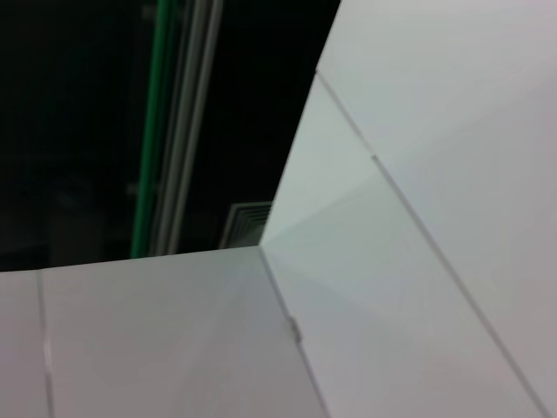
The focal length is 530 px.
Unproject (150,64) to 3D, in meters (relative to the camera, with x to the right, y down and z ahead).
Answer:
(-0.540, -0.587, 2.132)

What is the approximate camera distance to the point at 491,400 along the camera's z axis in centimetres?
52.2

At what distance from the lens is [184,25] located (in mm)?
2051

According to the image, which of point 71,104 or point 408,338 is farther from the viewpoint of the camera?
point 71,104

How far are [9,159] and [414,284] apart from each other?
2028 millimetres

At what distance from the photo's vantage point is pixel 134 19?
6.408 feet

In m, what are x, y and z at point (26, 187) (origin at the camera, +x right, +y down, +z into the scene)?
(-1.132, -0.102, 2.334)

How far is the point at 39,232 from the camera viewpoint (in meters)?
2.581

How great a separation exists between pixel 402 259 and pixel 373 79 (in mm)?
227

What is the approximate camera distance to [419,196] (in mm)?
601

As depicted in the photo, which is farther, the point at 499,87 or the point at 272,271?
the point at 272,271

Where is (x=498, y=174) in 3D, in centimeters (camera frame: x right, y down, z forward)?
(19.9, -3.4, 49.5)

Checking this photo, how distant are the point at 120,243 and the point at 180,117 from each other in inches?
35.41

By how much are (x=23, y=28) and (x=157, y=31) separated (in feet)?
1.539

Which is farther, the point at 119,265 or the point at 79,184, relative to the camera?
the point at 79,184

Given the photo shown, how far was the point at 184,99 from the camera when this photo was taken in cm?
224.9

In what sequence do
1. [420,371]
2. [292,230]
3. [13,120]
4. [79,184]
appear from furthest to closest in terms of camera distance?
[79,184]
[13,120]
[292,230]
[420,371]

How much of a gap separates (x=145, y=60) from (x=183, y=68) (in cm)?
14.9

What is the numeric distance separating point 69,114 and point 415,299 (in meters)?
1.853

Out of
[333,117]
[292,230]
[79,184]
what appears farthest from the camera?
[79,184]

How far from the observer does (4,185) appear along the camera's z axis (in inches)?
89.64

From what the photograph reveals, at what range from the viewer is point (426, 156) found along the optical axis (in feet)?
1.915

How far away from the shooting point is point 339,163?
754 mm
